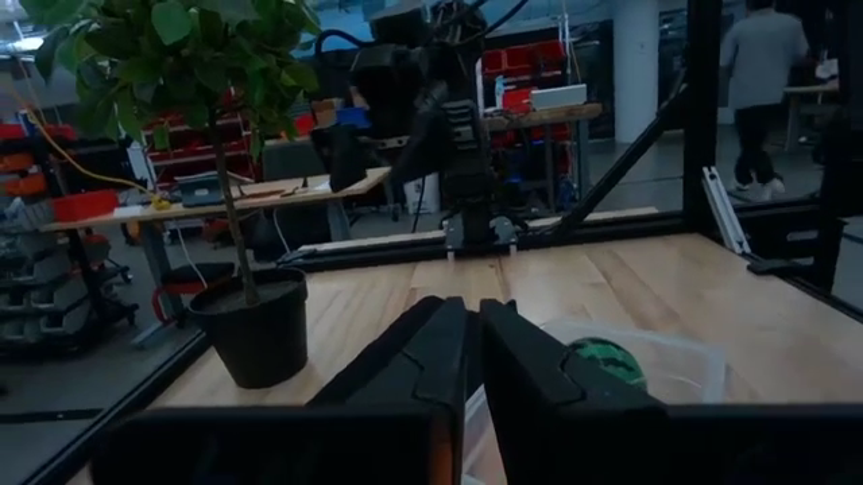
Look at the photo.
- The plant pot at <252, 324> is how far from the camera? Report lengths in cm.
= 44.1
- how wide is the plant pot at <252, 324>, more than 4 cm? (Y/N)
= Y
